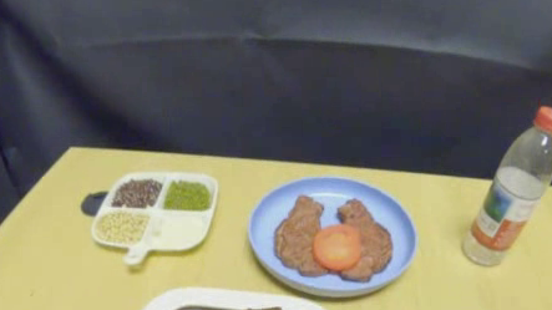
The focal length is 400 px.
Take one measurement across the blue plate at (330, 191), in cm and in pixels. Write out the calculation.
Actual size ≈ 20.6 cm
Edges: (249, 237), (415, 237)
Apparent size = 415 - 249 = 166 px
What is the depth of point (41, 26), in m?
0.57
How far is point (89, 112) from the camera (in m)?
0.71
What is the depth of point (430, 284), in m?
0.44
